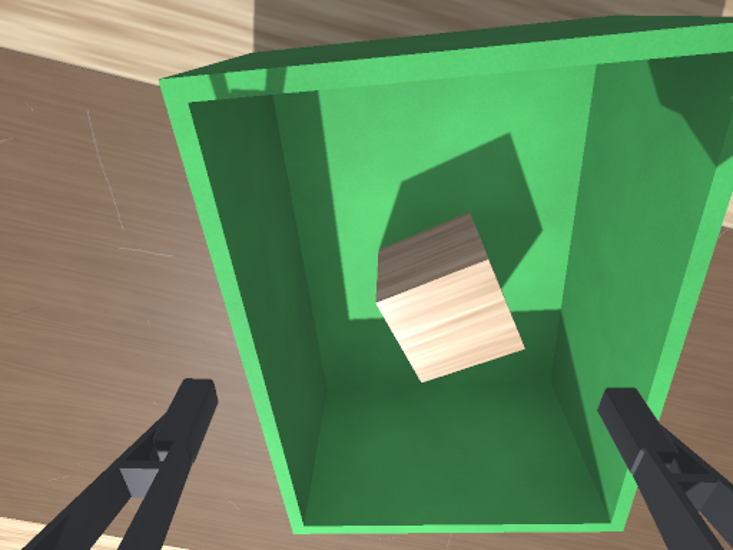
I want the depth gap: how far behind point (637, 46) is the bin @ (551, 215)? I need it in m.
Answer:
0.108 metres
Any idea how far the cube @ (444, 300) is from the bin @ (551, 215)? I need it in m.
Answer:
0.072 metres
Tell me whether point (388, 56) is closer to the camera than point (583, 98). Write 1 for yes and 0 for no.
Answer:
1
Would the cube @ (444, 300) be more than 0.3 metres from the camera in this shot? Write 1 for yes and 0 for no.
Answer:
0
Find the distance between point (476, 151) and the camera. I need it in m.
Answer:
0.195 metres
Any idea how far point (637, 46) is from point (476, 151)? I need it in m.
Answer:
0.096 metres
